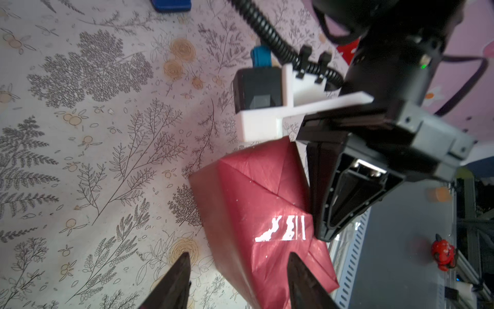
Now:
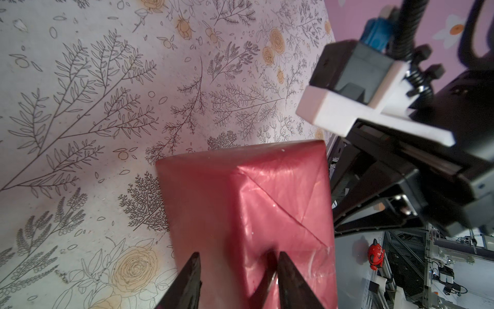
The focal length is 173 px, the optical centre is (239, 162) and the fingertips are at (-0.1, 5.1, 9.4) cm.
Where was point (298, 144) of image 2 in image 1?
[266, 142]
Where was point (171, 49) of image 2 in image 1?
[190, 98]
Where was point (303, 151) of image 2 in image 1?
[268, 146]
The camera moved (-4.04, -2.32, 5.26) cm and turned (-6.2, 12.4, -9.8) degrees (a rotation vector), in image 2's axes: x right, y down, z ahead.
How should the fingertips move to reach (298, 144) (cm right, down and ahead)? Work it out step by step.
In image 1: (266, 142)
Lens distortion: small
With the camera's turn undone = (266, 142) rotated by (6.2, -12.4, 9.8) degrees = (233, 125)
Disparity in x = 233 - 298 = -65 px
Pixels from centre = 233 - 239 = -6 px
Depth = (focal length * move right - pixels from centre * move ahead) / disparity = (173 * (-4.04) - (-6) * 5.26) / (-65) = (-698.92 - (-31.56)) / (-65) = -667.36 / (-65) = 10.3 cm
Right of the camera = (x - centre x) * depth / focal length = (298 - 239) * 10.3 / 173 = 3.5 cm
Down from the camera = (y - centre y) * depth / focal length = (144 - 162) * 10.3 / 173 = -1.1 cm
From the fingertips = (right, down, depth) - fingertips = (3.5, -1.1, 10.3) - (-0.1, 5.1, 9.4) = (3.6, -6.2, 0.9) cm
Is that point where the fingertips would close? no
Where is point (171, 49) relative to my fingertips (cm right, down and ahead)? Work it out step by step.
In image 1: (190, 98)
Lens distortion: small, but non-square pixels can throw off triangulation
Estimated depth ≈ 18.7 cm
Right of the camera ≈ -7.3 cm
Down from the camera ≈ -11.4 cm
From the fingertips = (right, down, depth) - fingertips = (-7.3, -11.4, 18.7) - (-0.1, 5.1, 9.4) = (-7.2, -16.5, 9.3) cm
Is that point where the fingertips would close? no
